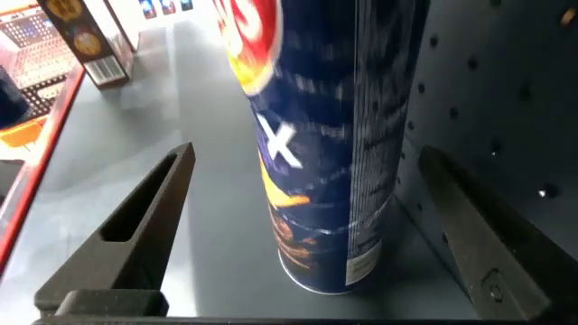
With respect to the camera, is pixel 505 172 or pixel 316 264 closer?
pixel 505 172

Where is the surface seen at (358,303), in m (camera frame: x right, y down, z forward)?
(0.042, 0.084, 0.174)

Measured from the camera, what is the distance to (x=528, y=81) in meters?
0.100

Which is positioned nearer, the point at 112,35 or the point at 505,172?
the point at 505,172

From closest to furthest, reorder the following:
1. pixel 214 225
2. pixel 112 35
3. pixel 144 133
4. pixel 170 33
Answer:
pixel 214 225, pixel 144 133, pixel 112 35, pixel 170 33

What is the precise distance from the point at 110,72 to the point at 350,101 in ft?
1.295

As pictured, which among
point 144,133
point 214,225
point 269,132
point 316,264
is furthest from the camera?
point 144,133

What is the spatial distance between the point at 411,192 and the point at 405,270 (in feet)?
0.160

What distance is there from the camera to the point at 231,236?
21.7 cm

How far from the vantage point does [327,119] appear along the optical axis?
0.082 m

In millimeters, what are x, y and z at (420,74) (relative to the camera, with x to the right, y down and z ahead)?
(68, -45, 151)

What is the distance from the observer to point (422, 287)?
0.174 meters

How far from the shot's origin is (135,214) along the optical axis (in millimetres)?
88

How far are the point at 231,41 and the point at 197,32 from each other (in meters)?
0.458

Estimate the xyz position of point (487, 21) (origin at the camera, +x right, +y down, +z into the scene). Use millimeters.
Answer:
(74, -52, 108)

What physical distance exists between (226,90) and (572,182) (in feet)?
1.043

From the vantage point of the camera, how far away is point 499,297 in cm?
7.6

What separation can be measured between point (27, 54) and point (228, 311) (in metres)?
1.034

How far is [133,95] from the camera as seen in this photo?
1.205 ft

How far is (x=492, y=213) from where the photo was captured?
86 mm

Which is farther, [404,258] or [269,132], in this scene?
[404,258]

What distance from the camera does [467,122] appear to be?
0.130 metres

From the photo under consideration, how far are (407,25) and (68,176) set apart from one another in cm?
32.0
